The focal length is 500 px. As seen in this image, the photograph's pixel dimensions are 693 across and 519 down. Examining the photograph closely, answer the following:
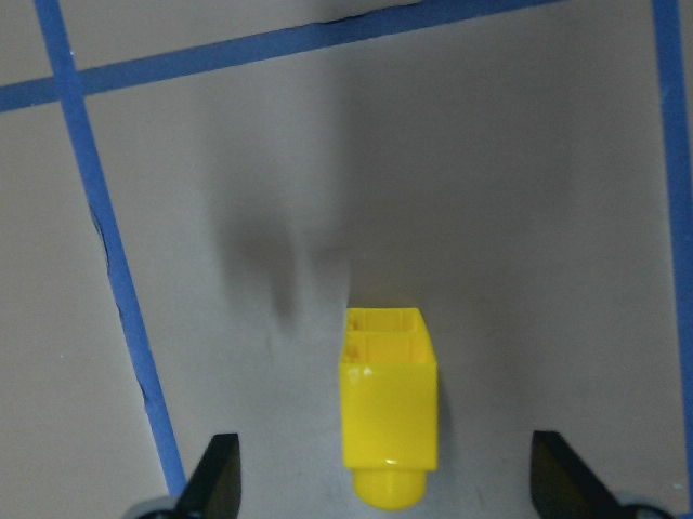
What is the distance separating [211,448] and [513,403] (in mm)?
133

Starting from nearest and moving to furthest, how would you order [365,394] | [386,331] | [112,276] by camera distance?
[365,394] → [386,331] → [112,276]

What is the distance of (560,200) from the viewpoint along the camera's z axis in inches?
7.73

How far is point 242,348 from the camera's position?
0.700ft

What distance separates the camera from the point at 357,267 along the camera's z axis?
20.5 cm

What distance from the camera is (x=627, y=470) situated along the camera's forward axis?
0.22 metres

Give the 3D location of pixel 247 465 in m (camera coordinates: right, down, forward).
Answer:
(-0.047, 0.093, 0.225)

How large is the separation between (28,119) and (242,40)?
92 millimetres

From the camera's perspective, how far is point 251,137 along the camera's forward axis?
0.20 meters

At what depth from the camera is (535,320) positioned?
0.21 m

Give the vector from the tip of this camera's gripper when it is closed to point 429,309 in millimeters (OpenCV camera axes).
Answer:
(20, -37, 47)

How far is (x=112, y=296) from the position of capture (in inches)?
8.34

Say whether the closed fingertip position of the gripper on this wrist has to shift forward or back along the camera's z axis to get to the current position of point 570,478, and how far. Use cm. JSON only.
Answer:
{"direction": "back", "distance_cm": 4.1}

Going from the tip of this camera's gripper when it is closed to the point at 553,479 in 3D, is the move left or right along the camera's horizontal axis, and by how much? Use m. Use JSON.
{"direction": "right", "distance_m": 0.041}

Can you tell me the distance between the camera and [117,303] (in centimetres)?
21.2

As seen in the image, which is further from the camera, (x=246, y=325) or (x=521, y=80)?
(x=246, y=325)

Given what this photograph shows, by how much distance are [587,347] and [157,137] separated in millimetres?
194

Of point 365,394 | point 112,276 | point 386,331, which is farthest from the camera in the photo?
point 112,276

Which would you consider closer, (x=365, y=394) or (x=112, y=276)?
(x=365, y=394)

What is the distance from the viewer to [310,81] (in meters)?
0.19

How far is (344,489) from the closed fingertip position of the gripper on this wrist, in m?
0.08

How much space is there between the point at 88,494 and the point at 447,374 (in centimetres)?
17.4

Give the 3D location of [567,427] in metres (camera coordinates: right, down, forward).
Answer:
(0.093, 0.073, 0.215)

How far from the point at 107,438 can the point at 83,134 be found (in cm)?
13.3

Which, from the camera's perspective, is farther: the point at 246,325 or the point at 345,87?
the point at 246,325

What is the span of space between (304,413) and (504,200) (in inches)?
4.83

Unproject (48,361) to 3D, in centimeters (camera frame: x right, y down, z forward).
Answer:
(-13.3, 4.5, 21.9)
